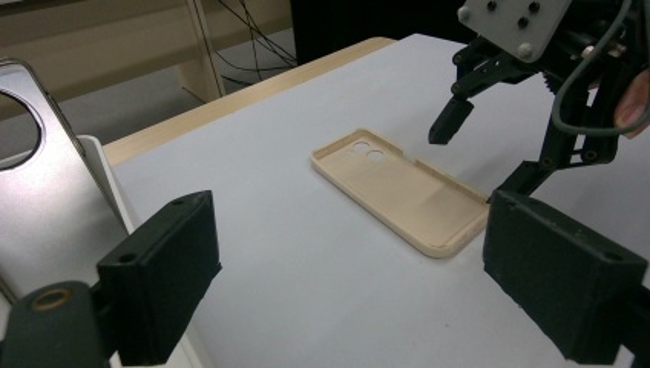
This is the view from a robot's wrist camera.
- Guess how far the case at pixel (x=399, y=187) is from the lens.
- 314 mm
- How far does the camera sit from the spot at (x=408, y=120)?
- 401 mm
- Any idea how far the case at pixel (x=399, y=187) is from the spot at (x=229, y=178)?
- 170 mm
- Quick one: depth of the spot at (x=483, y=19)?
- 185 mm
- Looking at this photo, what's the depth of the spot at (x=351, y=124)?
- 402 mm
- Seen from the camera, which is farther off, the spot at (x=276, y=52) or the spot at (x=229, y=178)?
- The spot at (x=276, y=52)
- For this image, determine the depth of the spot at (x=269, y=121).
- 423 mm
